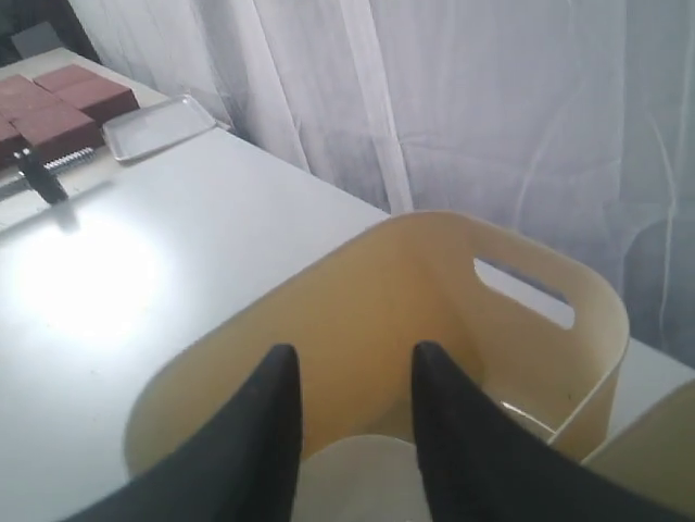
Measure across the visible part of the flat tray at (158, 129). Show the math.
Real size ≈ 18.3 cm
Edge pixels: (109, 147), (202, 107)
Size in the image = √((202 − 109)² + (147 − 107)²) = 101 px
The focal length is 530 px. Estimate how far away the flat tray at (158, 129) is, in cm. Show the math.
Distance from the camera = focal length × real size / size in the image = 530 × 18.3 / 101 = 96.0 cm
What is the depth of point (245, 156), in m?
0.807
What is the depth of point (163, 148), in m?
0.923
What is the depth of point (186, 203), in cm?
72.9
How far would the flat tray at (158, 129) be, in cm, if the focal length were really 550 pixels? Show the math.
Distance from the camera = focal length × real size / size in the image = 550 × 18.3 / 101 = 99.7 cm
